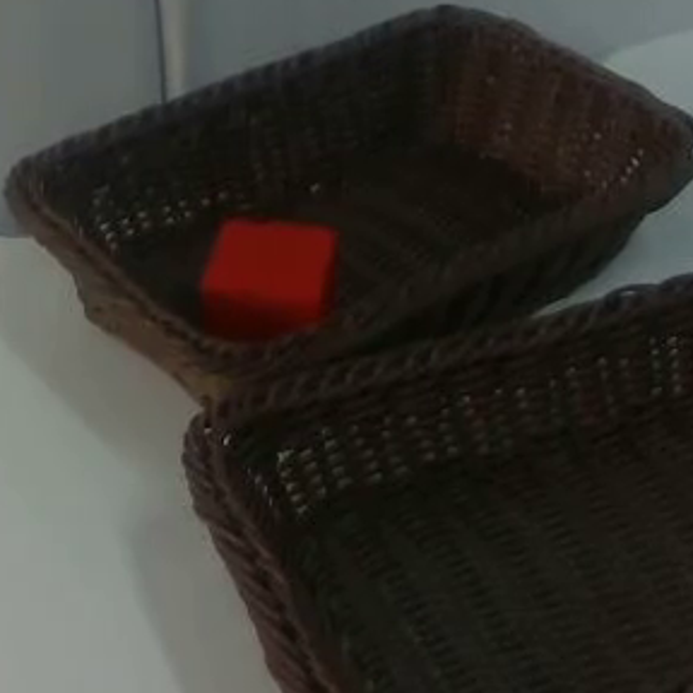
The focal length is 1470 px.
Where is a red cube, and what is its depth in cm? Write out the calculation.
Position in the image: (268, 280)
Edges: (203, 277), (333, 286)
Span in pixels = √((333 - 203)² + (286 - 277)²) = 130 px
Physical span ≈ 5.3 cm
Distance from the camera = focal length × physical span / span in pixels = 1470 × 5.3 / 130 = 59.9 cm
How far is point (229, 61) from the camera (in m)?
0.775
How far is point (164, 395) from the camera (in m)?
0.655
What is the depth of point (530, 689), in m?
0.507
